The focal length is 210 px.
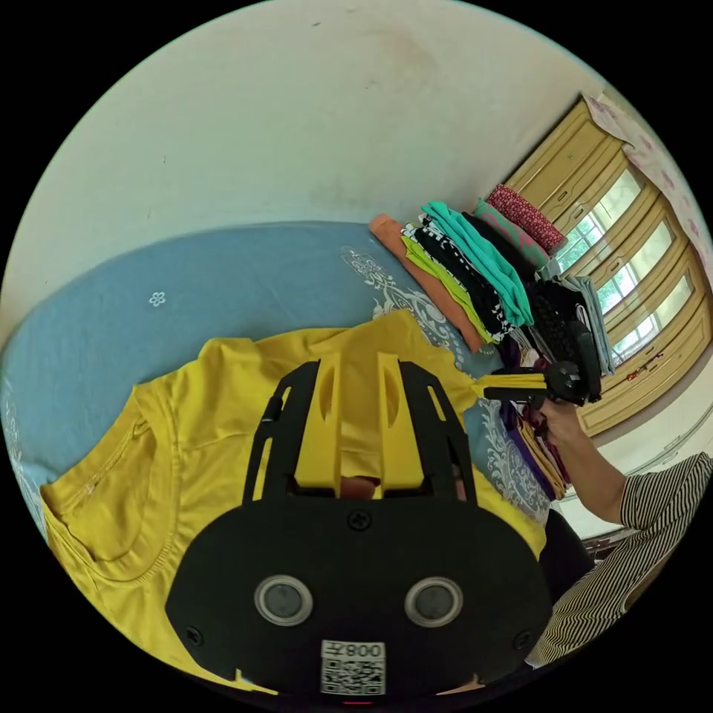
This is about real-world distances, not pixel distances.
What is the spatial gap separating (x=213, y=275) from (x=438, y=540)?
0.445m

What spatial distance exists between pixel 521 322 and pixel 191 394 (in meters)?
0.712

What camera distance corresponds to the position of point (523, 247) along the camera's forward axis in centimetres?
77.9

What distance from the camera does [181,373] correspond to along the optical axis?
20.8 cm

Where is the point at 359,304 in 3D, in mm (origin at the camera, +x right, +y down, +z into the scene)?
(-3, -130, 459)

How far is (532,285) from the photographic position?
82.1 cm

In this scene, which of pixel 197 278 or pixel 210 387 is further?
pixel 197 278

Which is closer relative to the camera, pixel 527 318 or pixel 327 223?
pixel 527 318

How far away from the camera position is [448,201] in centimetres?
92.7

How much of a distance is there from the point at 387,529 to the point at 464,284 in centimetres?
66.1

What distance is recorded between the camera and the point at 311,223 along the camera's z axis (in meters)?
0.547

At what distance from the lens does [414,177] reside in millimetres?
644

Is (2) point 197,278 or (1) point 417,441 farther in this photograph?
(2) point 197,278

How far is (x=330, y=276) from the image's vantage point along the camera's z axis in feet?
1.501

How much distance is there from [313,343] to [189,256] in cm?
31.7

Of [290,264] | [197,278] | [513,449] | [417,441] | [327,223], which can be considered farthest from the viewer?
[327,223]

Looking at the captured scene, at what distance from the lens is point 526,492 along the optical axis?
42.4 cm

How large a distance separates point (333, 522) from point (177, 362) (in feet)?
1.003

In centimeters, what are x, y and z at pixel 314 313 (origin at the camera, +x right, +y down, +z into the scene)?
(-8.7, -9.1, 38.2)

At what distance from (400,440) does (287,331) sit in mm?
305

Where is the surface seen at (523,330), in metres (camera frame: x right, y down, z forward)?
(0.832, -0.158, 0.865)

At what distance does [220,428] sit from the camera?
218 mm

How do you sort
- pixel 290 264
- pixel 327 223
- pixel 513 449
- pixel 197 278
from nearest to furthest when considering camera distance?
pixel 197 278 < pixel 290 264 < pixel 513 449 < pixel 327 223
